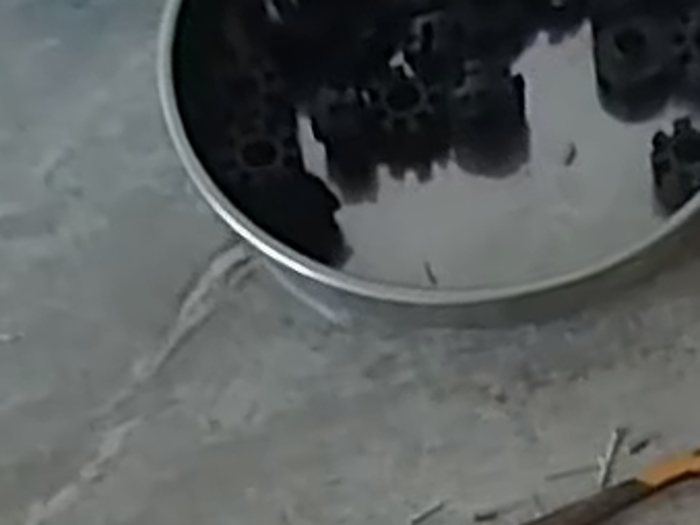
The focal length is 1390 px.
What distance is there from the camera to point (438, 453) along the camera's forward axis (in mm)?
305

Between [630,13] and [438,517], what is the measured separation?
5.12 inches

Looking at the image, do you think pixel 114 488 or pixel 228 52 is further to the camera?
pixel 228 52

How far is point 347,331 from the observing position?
32.3cm

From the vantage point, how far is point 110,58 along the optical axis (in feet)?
1.223

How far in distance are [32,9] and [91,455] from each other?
0.426ft

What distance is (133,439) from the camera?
319 mm

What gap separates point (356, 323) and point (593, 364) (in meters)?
0.056

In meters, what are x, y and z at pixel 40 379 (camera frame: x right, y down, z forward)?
(-0.068, 0.027, 0.332)

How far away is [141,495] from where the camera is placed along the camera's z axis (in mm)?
312

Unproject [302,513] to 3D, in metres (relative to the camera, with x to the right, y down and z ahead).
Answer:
(-0.010, 0.054, 0.304)

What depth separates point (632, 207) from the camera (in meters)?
0.324

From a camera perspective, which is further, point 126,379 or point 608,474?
point 126,379

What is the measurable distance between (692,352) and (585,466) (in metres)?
0.036

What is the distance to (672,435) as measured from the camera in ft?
0.968

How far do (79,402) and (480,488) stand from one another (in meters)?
0.094

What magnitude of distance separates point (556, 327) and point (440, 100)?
0.063m

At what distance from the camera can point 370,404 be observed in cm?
31.4

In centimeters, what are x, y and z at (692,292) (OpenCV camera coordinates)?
(7.8, 0.7, 31.1)

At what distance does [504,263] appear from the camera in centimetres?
32.3
